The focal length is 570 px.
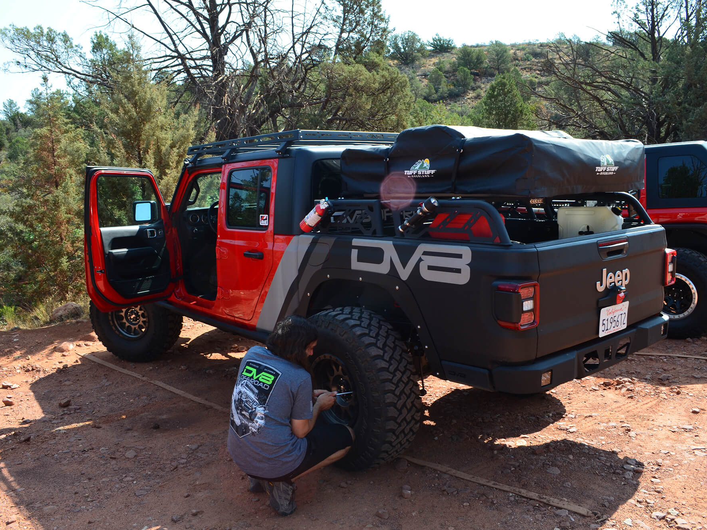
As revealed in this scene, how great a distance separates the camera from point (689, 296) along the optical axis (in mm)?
6117

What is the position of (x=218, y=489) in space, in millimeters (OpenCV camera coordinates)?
(-824, 1368, 3460)

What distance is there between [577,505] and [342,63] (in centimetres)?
1340

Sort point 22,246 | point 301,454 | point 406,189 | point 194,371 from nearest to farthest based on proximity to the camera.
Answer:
point 301,454
point 406,189
point 194,371
point 22,246

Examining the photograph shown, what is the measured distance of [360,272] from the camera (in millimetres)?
3563

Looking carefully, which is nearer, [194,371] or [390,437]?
[390,437]

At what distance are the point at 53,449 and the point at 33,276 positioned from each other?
651 centimetres

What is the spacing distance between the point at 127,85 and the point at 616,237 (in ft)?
30.1

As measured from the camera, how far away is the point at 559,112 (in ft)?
54.9

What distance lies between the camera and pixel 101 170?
4927 millimetres

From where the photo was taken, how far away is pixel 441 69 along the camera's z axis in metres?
52.6

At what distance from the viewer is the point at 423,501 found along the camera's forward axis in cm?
323

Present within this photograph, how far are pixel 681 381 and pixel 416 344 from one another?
285 cm

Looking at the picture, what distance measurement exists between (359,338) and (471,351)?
0.65 metres

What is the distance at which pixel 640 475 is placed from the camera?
342cm

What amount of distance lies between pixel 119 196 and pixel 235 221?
541 cm

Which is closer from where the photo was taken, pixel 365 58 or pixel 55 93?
pixel 55 93

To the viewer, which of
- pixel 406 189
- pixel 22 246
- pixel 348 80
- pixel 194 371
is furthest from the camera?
pixel 348 80

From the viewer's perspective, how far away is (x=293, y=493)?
316 centimetres

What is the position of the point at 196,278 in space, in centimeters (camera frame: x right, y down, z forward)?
(-155, 13, 562)

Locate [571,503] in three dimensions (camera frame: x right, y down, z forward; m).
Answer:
(1.20, 1.31, 3.13)

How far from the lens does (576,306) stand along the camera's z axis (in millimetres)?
3207

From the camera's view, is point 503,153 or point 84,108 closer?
point 503,153
